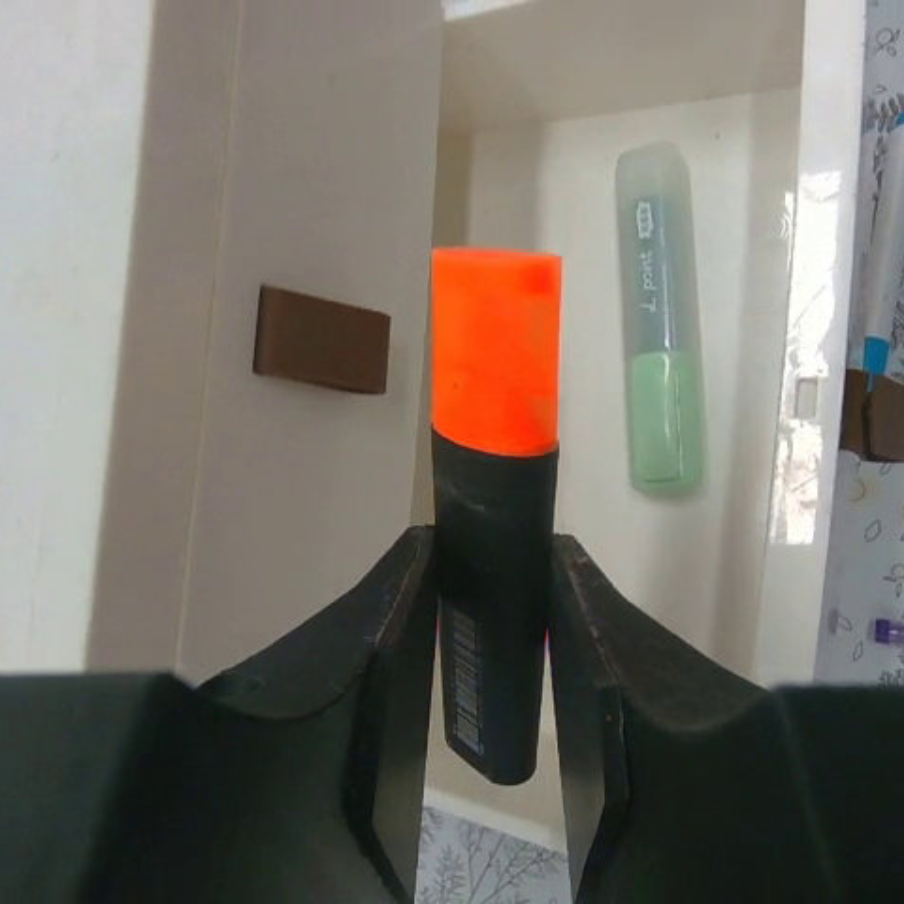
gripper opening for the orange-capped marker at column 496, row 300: 2.1 cm
